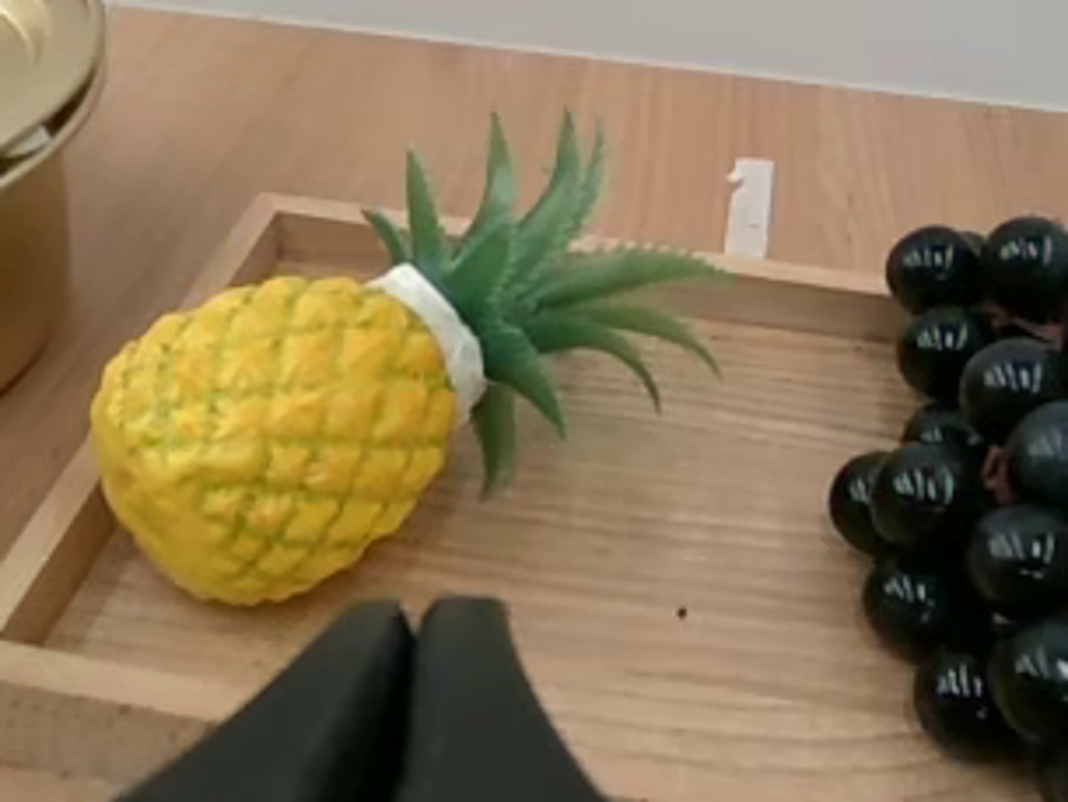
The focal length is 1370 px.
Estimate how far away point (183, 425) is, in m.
0.233
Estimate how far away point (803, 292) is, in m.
0.340
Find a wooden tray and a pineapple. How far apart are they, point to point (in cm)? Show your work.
Wooden tray: pixel (663, 558), depth ~ 28.3 cm
Pineapple: pixel (274, 422), depth ~ 23.5 cm
Difference across the image ~ 7.7 cm
Depth difference = 28.3 - 23.5 = 4.8 cm
Distance = sqrt(difference across the image**2 + depth difference**2) = sqrt(7.7**2 + 4.8**2) = 9.1 cm
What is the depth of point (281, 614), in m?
0.266
